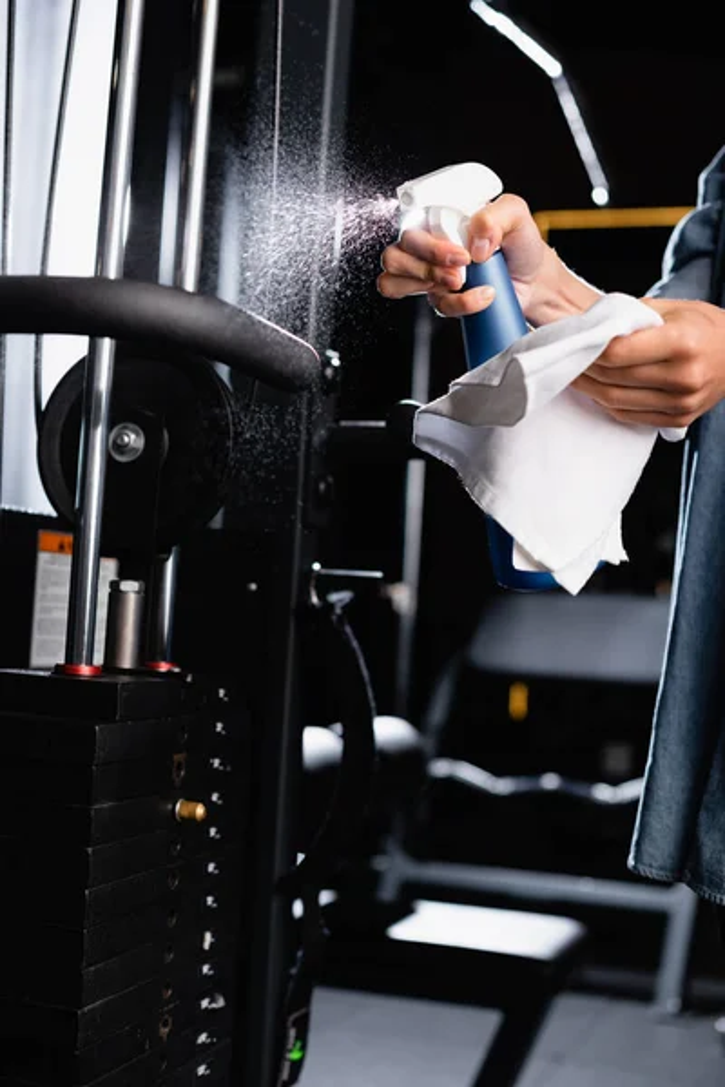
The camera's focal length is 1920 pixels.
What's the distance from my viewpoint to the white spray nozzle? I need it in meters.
1.21 metres

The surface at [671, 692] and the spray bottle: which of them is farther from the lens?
the surface at [671, 692]

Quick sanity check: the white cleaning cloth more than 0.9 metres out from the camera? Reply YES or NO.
YES

